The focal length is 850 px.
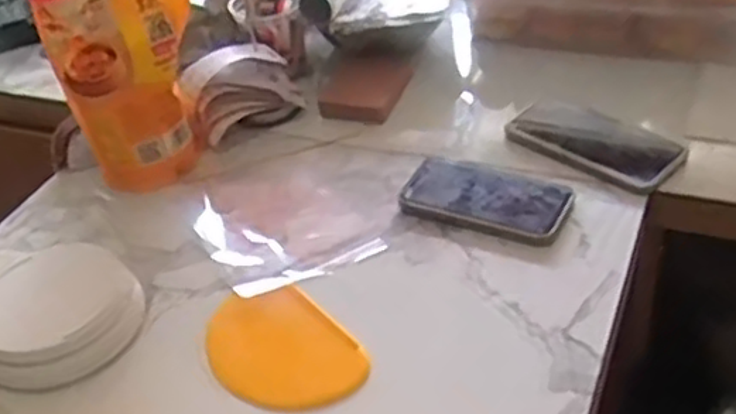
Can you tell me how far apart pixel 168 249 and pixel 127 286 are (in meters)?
0.076

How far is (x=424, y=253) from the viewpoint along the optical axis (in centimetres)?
75.4

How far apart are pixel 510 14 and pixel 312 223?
1.193ft

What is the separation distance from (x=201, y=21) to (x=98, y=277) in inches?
17.13

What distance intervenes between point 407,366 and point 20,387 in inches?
12.15

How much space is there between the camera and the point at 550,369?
2.094 ft

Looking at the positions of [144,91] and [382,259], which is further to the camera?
[144,91]

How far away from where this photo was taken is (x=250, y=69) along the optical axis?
3.122 feet

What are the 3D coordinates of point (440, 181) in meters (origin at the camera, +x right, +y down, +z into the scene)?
(0.069, -0.024, 0.818)

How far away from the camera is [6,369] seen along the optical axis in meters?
0.680

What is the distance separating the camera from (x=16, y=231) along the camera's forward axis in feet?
2.772

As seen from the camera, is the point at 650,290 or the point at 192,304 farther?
the point at 650,290

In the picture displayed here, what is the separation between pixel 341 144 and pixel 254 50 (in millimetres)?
144

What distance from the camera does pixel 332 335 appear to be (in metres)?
0.686

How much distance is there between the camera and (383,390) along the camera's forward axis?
0.639m

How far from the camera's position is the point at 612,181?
0.786 meters

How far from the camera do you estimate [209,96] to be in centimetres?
91.7

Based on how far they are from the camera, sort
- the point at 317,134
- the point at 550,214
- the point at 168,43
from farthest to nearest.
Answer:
1. the point at 317,134
2. the point at 168,43
3. the point at 550,214

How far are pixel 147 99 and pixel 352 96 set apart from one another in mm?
222

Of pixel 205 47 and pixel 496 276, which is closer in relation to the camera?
pixel 496 276

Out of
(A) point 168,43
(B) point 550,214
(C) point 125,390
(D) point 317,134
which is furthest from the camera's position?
(D) point 317,134

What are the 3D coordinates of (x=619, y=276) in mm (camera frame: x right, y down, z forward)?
(207, 57, 702)

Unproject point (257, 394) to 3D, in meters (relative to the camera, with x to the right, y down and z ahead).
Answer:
(-0.084, 0.143, 0.651)
